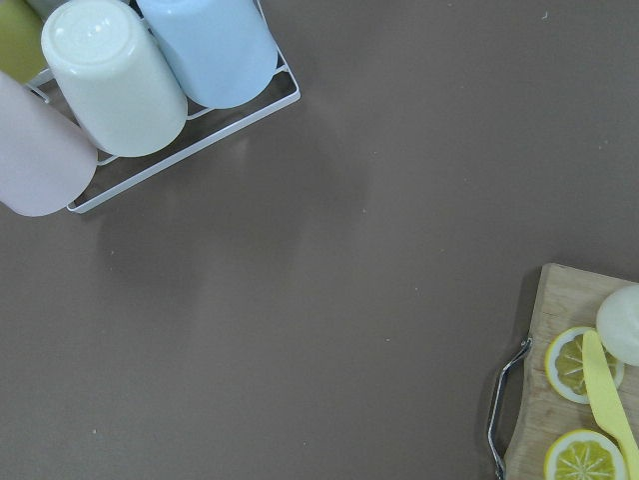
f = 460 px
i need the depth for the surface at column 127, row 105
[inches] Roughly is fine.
~11 in

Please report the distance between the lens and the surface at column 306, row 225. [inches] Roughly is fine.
~16 in

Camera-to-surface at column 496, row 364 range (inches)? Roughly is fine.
~15 in

